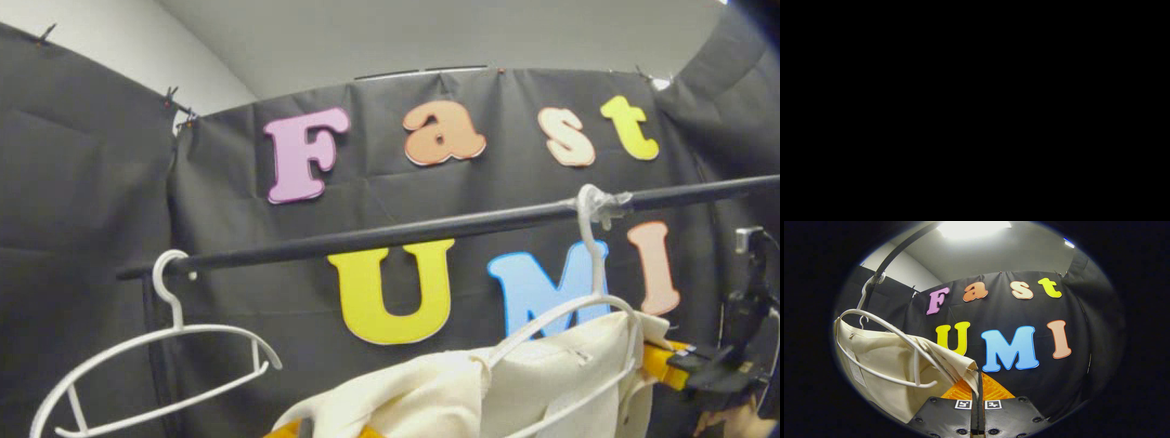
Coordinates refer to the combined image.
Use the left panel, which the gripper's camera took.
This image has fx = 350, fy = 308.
Input: depth of the spot at column 455, row 125
1) 986 mm 2) 562 mm 3) 1727 mm
Output: 1
Input: The spot at column 67, row 156 or the cream garment at pixel column 488, row 425: which one is farther away from the camera?
1) the cream garment at pixel column 488, row 425 2) the spot at column 67, row 156
Output: 2
Input: Compare the depth of the spot at column 325, row 425 and the spot at column 324, row 23; which is closer to the camera?
1) the spot at column 325, row 425 2) the spot at column 324, row 23
Output: 1
Input: What's the camera depth reading for the spot at column 215, row 96?
1) 2927 mm 2) 1188 mm 3) 757 mm 4) 1865 mm
Output: 4
Input: How much distance separates the camera from the spot at column 393, row 216?
1) 894 mm 2) 481 mm
Output: 1
Input: How far away from the viewer does the spot at column 273, row 316 sit?
1) 1587 mm 2) 423 mm 3) 820 mm 4) 3073 mm
Output: 3
Input: Give an estimate of the distance between the cream garment at pixel column 488, row 425 and the spot at column 455, row 125.
1) 2040 mm 2) 4441 mm 3) 430 mm 4) 937 mm
Output: 4
Input: how far the spot at column 393, row 216 from the spot at column 325, row 425
1) 1137 mm 2) 548 mm 3) 789 mm 4) 1638 mm
Output: 3
